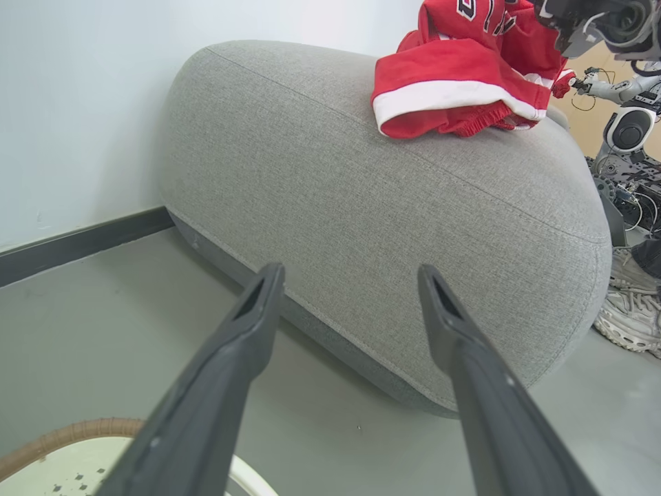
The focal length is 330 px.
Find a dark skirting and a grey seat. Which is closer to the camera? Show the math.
Dark skirting: pixel (28, 259), depth ≈ 42.2 cm
Grey seat: pixel (387, 206), depth ≈ 31.4 cm
Comparison: 31.4 < 42.2
Closer: grey seat
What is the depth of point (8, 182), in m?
0.368
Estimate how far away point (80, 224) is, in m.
0.474
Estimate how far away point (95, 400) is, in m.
0.350
